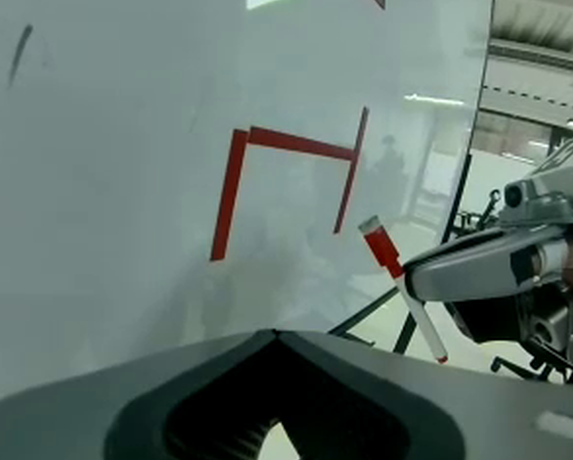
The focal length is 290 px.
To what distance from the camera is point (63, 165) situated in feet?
0.318

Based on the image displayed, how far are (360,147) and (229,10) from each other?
18.0 centimetres

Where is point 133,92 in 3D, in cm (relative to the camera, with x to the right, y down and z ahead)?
(-6.5, -5.7, 10.7)

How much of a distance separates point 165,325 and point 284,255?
0.104 metres

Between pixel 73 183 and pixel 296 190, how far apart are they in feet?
0.486

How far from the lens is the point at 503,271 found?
0.158 metres

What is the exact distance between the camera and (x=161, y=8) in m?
0.099

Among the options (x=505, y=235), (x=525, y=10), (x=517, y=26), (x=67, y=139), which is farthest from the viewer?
(x=517, y=26)

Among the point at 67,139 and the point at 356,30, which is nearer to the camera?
the point at 67,139

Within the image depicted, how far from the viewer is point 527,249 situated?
153 millimetres

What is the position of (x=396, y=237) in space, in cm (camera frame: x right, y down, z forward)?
(17.0, 1.4, 44.6)

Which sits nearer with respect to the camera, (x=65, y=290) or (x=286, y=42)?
(x=65, y=290)

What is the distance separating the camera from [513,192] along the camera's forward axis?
0.677 feet

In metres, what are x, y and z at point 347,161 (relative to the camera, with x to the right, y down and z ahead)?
(0.055, -0.061, 0.258)

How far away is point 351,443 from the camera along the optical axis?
0.069m

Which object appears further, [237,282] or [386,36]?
[386,36]

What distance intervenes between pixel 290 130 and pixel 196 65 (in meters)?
0.080

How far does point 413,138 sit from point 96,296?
39.4 cm

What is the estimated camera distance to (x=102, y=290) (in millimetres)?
129

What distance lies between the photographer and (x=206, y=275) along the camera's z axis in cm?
17.8

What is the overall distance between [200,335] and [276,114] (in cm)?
15.4

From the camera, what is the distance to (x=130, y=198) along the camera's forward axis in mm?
124

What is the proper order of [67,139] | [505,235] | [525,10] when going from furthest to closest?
[525,10], [505,235], [67,139]
